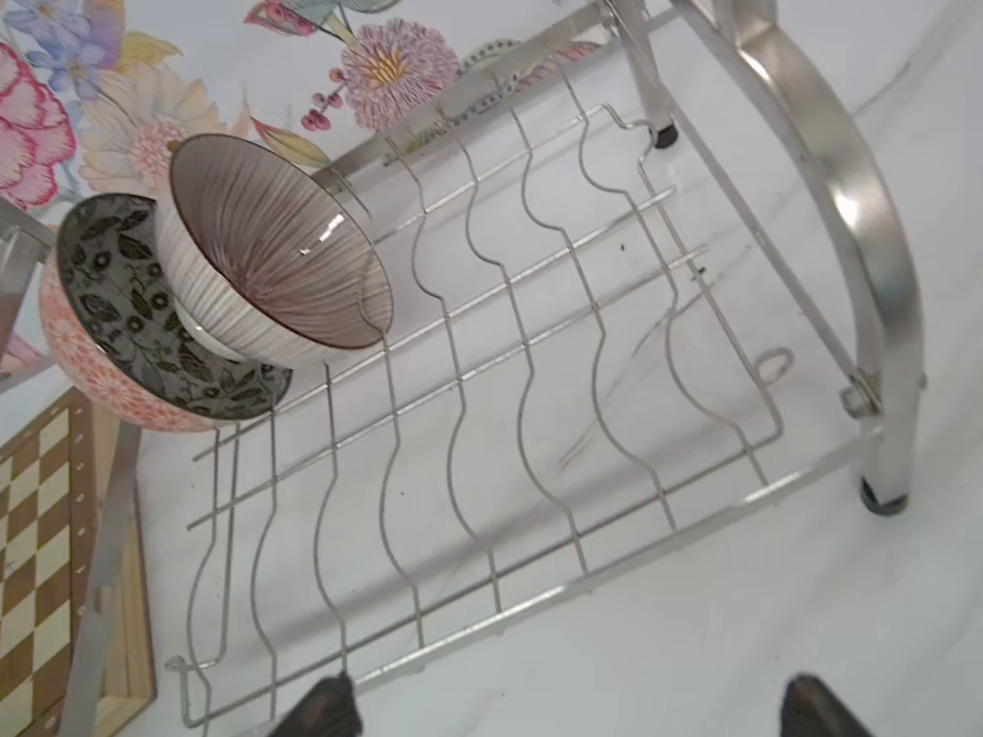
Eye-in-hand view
[request] If the pinkish lined bowl near 275,258 were slid straight up to the top edge of the photo, would it still be in the left half?
[reply] yes
[request] If the image were rotated 180 degrees, which side would the black-and-white floral bowl near 133,306 be on, left or right?
[reply] right
[request] If a curtain were drawn across the photo starting from the left edge, would the pinkish lined bowl near 275,258 be hidden before the centre is?
[reply] yes
